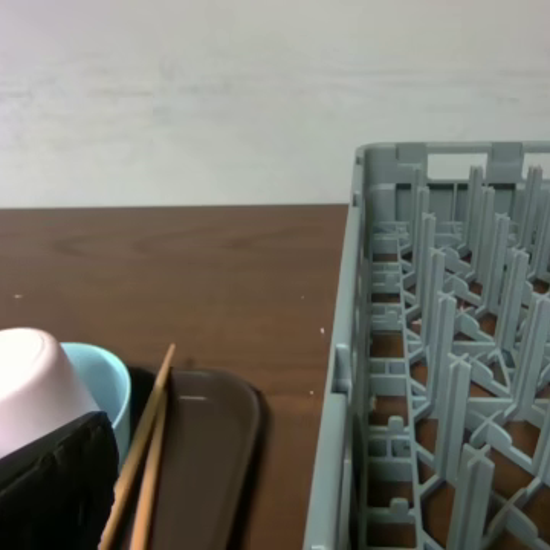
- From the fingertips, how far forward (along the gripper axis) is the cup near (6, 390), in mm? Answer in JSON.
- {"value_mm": 112}
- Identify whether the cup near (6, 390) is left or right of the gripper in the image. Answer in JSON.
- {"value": "left"}
